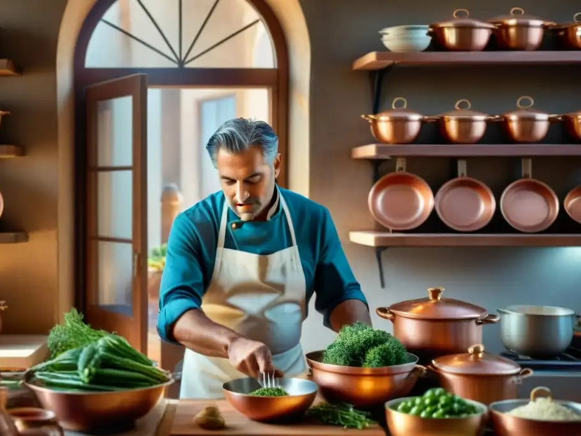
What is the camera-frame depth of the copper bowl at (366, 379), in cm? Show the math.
Edges: (308, 366), (427, 371)
Physical size parallel to the image plane ≈ 29.7 cm
Size in the image = √((427 - 308)² + (371 - 366)²) = 119 px
Focal length ≈ 830 px
Distance = focal length × physical size / size in the image = 830 × 29.7 / 119 = 207.2 cm
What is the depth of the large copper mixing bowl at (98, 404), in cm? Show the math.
Edges: (24, 378), (168, 387)
Physical size parallel to the image plane ≈ 34.3 cm
Size in the image = √((168 - 24)² + (387 - 378)²) = 144 px
Distance = focal length × physical size / size in the image = 830 × 34.3 / 144 = 197.7 cm
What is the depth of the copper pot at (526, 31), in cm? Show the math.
Edges: (492, 23), (555, 23)
Physical size parallel to the image plane ≈ 29.6 cm
Size in the image = 555 - 492 = 63 px
Distance = focal length × physical size / size in the image = 830 × 29.6 / 63 = 390.0 cm
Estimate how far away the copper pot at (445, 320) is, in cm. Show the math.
Edges: (406, 349), (497, 315)
Physical size parallel to the image plane ≈ 26.3 cm
Size in the image = √((497 - 406)² + (349 - 315)²) = 97 px
Distance = focal length × physical size / size in the image = 830 × 26.3 / 97 = 225.0 cm
